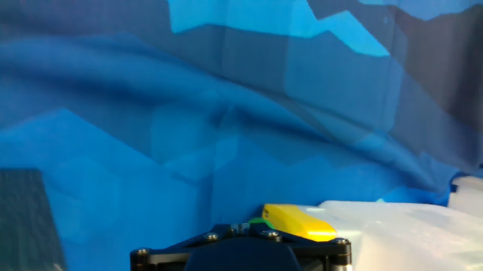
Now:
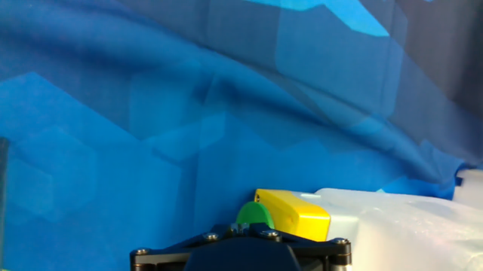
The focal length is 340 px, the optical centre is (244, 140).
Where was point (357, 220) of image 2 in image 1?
[360, 233]
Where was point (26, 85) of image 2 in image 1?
[56, 120]
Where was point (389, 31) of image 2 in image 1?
[389, 51]
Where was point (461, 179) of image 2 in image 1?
[456, 186]
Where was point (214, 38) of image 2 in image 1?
[227, 67]
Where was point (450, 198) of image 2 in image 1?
[446, 204]
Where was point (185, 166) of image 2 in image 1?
[200, 187]
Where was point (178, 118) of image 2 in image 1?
[194, 143]
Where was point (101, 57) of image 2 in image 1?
[125, 92]
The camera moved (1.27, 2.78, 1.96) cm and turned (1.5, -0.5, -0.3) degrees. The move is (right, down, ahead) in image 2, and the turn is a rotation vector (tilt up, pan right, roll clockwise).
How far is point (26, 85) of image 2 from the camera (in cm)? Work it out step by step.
Match in image 1: (56, 120)
Lens distortion: small
With the camera's turn undone = (56, 120) rotated by (-1.5, 0.5, 0.3) degrees = (60, 128)
Parallax in y = 128 − 85 = 43 px
Pixels from centre = 128 − 140 = -12 px
Depth = (focal length × move down − pixels from centre × move ahead) / parallax = (340 × 2.78 − (-12) × 1.96) / 43 = (945.2 − (-23.52)) / 43 = 968.72 / 43 = 22.5 cm
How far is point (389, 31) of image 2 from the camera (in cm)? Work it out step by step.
Match in image 1: (389, 51)
Lens distortion: small
With the camera's turn undone = (389, 51) rotated by (-1.5, 0.5, 0.3) degrees = (392, 61)
Parallax in y = 61 − 31 = 30 px
Pixels from centre = 61 − 140 = -79 px
Depth = (focal length × move down − pixels from centre × move ahead) / parallax = (340 × 2.78 − (-79) × 1.96) / 30 = (945.2 − (-154.84)) / 30 = 1100.04 / 30 = 36.7 cm
